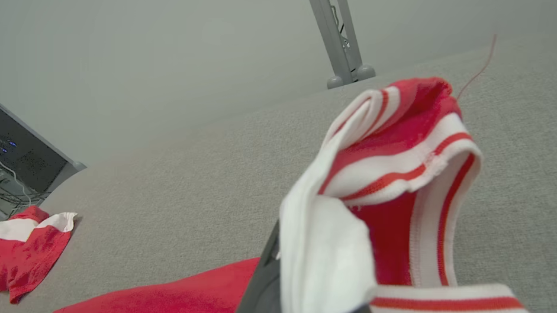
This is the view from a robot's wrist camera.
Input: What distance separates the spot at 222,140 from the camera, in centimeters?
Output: 43.6 cm from the camera.
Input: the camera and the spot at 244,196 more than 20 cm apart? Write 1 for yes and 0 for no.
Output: 1
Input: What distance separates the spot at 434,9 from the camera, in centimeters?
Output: It's 56.2 cm away.
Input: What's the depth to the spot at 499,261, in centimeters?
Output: 16.9 cm or so.
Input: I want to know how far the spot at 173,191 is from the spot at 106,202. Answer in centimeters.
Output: About 14.0 cm, straight-line.
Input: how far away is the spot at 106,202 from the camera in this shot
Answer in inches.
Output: I'd say 17.7 in.
